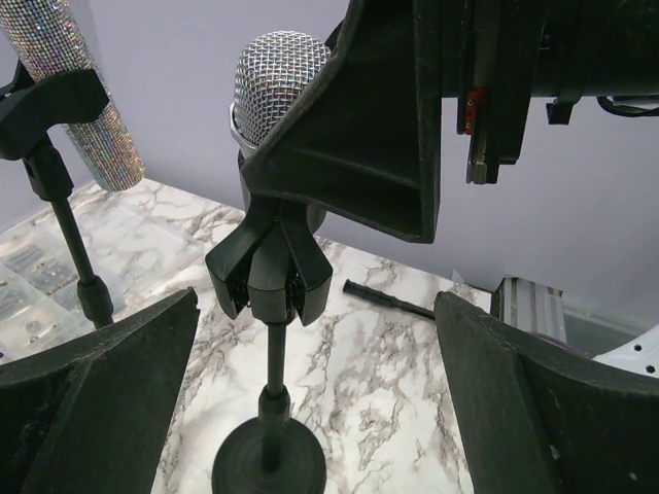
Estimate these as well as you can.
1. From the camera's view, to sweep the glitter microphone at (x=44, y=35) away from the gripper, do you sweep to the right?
no
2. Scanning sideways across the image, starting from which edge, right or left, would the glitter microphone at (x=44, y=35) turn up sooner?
left
